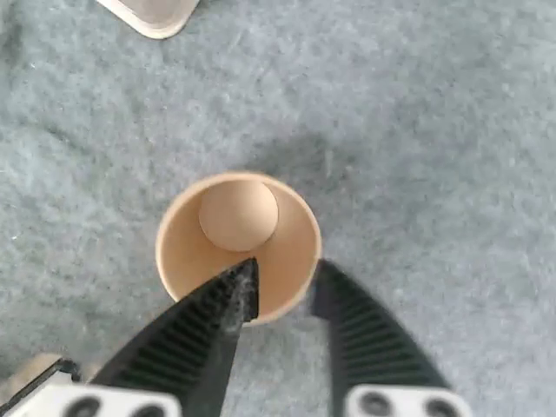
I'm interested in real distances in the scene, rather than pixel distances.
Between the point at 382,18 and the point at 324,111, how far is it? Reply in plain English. Measured point to point, the point at 324,111 and the point at 382,18 are 7.0 centimetres apart.
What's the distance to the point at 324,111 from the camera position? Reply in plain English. The distance from the camera to the point at 324,111 is 26.0 centimetres.
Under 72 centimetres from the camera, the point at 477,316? Yes.
